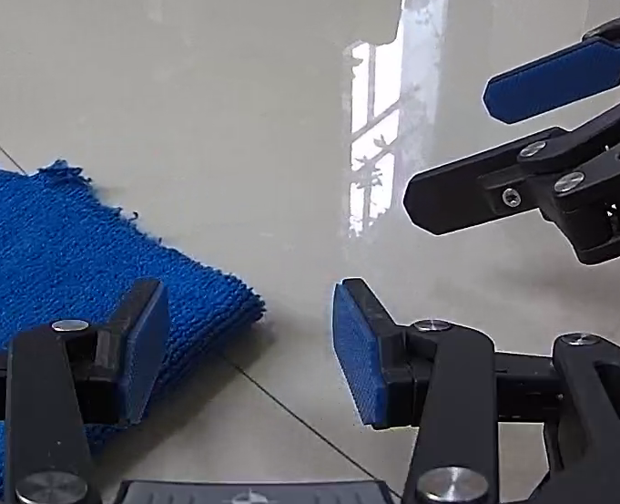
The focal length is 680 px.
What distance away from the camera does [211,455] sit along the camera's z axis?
17.5cm

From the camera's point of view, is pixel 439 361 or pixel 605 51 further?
pixel 605 51

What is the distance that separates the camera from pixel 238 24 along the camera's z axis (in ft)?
1.092

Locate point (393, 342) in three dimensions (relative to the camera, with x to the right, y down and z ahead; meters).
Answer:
(0.014, 0.015, 0.113)

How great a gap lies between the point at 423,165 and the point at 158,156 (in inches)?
4.02

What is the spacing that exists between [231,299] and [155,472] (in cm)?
5.4

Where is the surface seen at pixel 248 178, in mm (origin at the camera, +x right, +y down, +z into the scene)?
(-23, -27, 252)

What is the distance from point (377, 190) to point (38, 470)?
19.4 centimetres

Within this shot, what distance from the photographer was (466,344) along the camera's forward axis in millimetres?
106

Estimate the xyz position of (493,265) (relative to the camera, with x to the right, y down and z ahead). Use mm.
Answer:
(61, 6, 223)

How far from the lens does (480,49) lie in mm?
318

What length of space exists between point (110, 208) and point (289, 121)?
0.275 feet

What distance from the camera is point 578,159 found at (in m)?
0.152

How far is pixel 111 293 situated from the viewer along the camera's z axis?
20.1cm

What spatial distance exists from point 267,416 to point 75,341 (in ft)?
0.283

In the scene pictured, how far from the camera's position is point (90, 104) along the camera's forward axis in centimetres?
28.2

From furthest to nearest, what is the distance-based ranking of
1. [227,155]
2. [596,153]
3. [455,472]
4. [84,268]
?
[227,155]
[84,268]
[596,153]
[455,472]

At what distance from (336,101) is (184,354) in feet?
0.474

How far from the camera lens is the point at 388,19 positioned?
33.7cm

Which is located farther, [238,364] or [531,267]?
[531,267]

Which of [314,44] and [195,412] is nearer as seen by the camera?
[195,412]

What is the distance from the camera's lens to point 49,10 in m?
0.346

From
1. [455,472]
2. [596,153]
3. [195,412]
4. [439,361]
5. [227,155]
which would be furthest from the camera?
[227,155]
